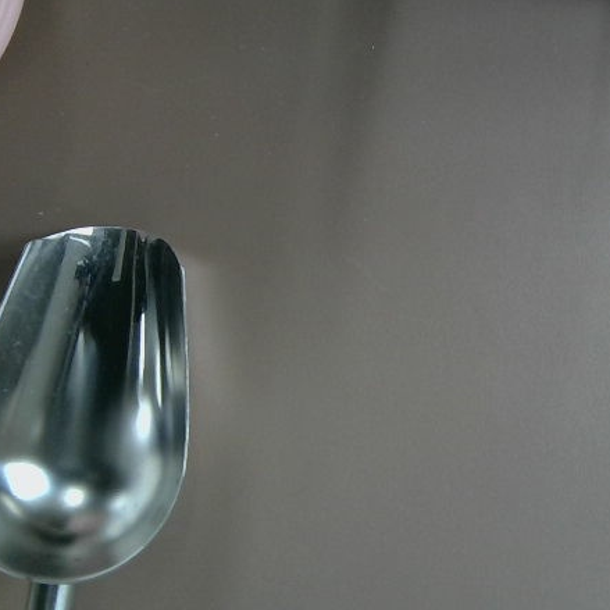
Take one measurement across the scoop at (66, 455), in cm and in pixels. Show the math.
True span ≈ 14.7 cm
Endpoints: (26, 577), (141, 233)
Apparent span = √((141 - 26)² + (577 - 233)²) = 363 px
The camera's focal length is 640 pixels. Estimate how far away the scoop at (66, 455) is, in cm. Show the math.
Distance = focal length · true span / apparent span = 640 · 14.7 / 363 = 25.9 cm
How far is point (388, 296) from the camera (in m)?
0.30
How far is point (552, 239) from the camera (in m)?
0.30
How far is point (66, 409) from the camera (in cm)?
27.1
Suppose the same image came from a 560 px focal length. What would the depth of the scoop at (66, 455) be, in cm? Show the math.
Distance = focal length · true span / apparent span = 560 · 14.7 / 363 = 22.7 cm
